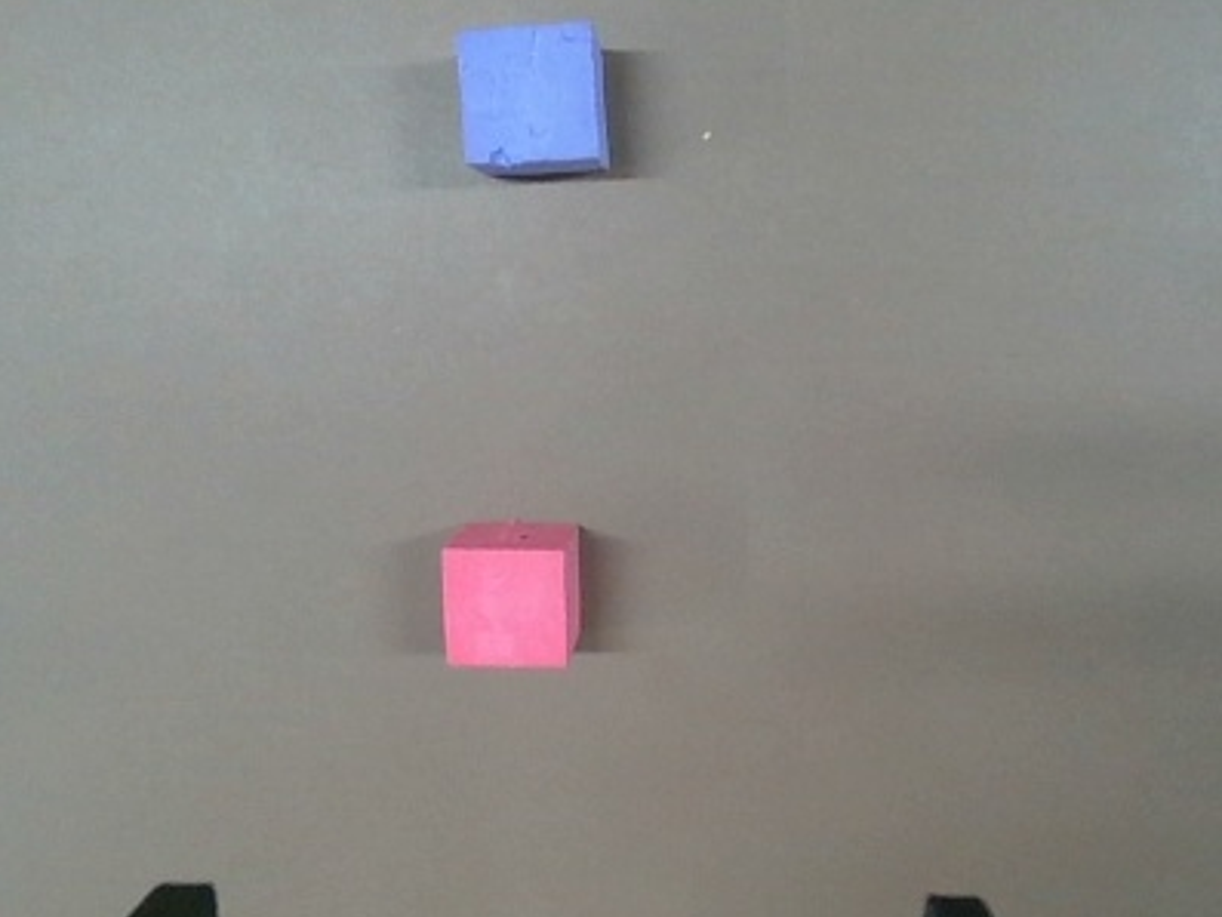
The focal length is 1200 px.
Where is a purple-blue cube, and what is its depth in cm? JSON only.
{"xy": [530, 96], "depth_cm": 53.3}
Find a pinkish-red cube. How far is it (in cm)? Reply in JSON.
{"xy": [506, 598], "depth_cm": 57.8}
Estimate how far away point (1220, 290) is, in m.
0.587
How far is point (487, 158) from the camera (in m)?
0.541
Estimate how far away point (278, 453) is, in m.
0.629
